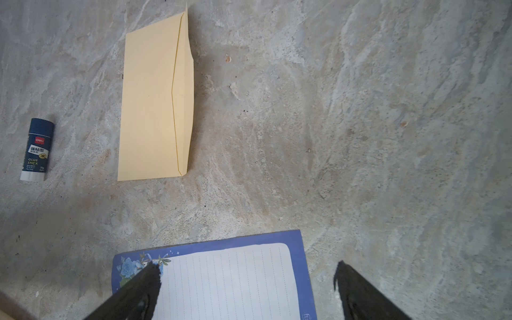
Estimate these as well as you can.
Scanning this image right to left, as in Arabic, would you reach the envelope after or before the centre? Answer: after
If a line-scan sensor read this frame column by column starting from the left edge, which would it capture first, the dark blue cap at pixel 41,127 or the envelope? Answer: the dark blue cap
